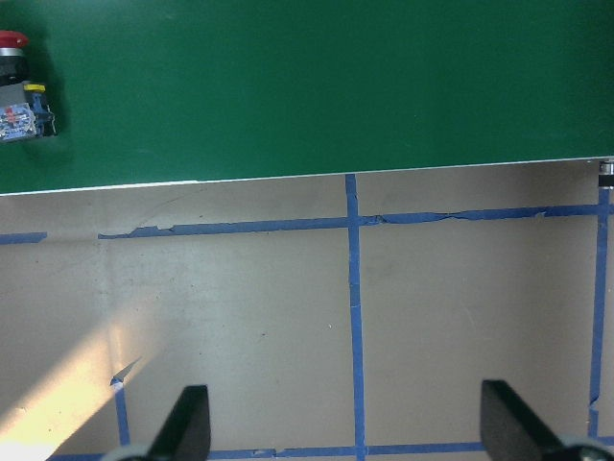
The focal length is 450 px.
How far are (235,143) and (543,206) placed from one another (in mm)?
292

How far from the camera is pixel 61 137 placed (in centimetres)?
35.5

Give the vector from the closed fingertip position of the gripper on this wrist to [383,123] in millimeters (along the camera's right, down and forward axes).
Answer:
(46, -141, 185)

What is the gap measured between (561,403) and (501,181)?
0.236m

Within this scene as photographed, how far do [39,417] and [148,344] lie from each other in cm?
14.6

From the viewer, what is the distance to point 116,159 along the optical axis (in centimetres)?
35.5

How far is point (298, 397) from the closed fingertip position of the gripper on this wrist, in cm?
31.8

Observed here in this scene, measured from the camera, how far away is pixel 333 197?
1.400ft

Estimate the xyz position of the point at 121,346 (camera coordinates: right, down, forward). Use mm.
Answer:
(-191, 118, 454)

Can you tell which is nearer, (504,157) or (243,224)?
(504,157)

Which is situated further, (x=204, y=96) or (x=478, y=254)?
(x=478, y=254)

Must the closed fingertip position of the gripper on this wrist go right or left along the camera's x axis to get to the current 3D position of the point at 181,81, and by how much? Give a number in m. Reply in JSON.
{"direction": "left", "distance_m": 0.111}

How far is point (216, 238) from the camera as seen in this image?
17.15 inches

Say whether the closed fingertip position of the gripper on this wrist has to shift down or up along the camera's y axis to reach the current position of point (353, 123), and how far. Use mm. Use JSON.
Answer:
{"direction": "up", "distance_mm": 141}

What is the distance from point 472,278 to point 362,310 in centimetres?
11.2

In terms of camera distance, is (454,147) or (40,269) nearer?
(454,147)

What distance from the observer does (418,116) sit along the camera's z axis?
344 millimetres

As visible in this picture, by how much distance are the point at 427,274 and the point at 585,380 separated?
0.195 meters

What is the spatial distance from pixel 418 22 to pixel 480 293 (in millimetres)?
254

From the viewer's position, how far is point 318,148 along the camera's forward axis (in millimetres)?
349

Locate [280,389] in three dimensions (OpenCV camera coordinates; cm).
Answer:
(-2.9, 16.2, 45.6)

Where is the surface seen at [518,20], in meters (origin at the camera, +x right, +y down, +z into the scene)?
(0.157, -0.158, 0.334)

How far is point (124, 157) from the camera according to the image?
0.355 meters

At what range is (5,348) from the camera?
0.458m

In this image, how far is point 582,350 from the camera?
44.1 cm
